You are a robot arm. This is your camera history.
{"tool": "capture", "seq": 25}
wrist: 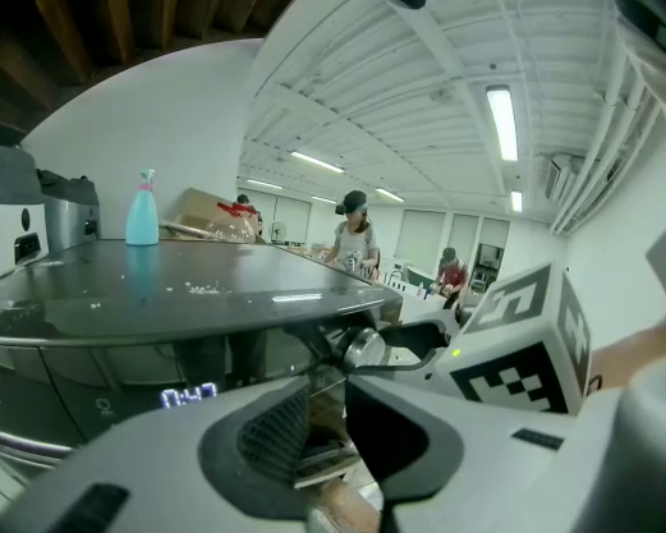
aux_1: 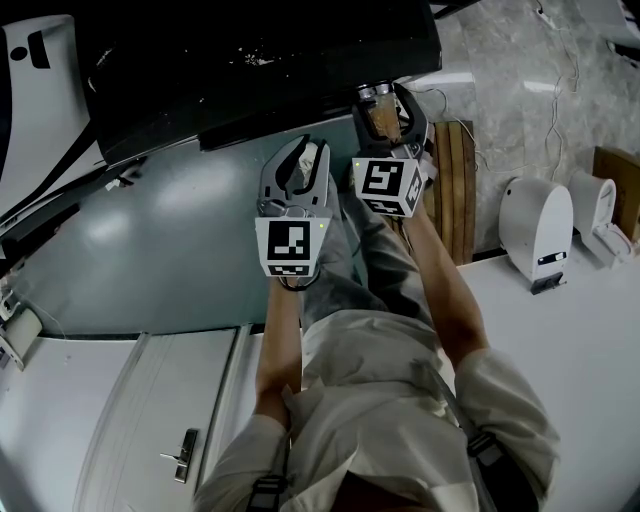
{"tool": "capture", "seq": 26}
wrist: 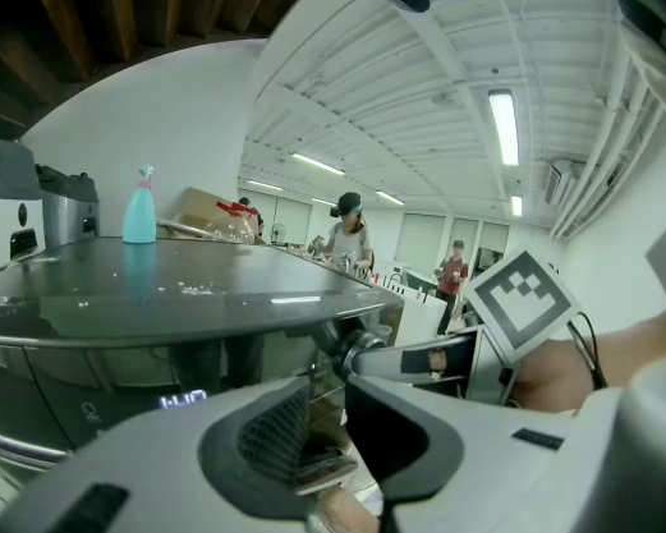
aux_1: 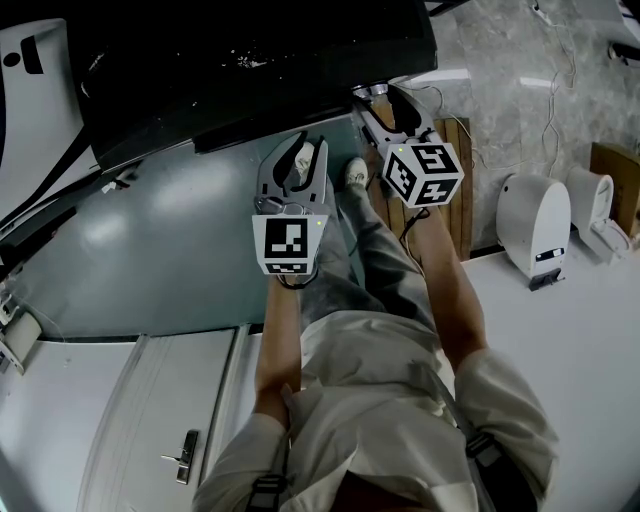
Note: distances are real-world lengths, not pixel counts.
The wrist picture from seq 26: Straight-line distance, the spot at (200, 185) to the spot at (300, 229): four hundred fifty-four centimetres.
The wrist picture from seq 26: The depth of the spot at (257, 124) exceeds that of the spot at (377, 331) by two hundred fifty-four centimetres.
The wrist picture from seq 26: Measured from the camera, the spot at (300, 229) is five hundred seventy-three centimetres away.
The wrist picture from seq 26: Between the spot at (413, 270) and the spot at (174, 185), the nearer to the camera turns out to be the spot at (174, 185).
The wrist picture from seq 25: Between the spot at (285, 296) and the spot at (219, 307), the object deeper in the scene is the spot at (285, 296).
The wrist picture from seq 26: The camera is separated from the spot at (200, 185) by one hundred twenty-one centimetres.
